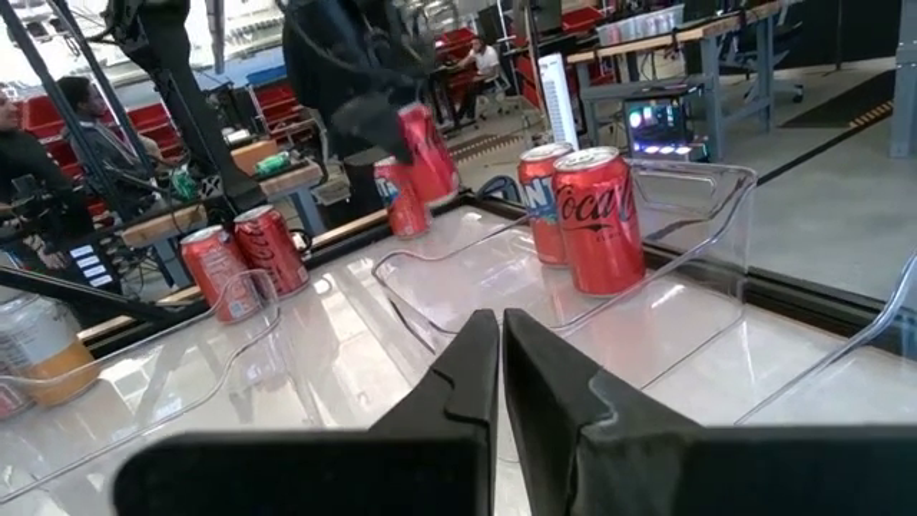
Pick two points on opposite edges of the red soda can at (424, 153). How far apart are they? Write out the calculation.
Real size ≈ 13.9 cm
Opposite edges: (405, 108), (445, 201)
Apparent size = sqrt((445 - 405)^2 + (201 - 108)^2) = 101 px
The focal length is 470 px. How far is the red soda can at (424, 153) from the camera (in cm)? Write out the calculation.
Distance from the camera = focal length * real size / apparent size = 470 * 13.9 / 101 = 64.7 cm
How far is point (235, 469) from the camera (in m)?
0.035
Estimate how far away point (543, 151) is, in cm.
47.9
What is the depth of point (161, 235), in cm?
204.1
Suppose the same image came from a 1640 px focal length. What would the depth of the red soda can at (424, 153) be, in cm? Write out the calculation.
Distance from the camera = focal length * real size / apparent size = 1640 * 13.9 / 101 = 225.7 cm
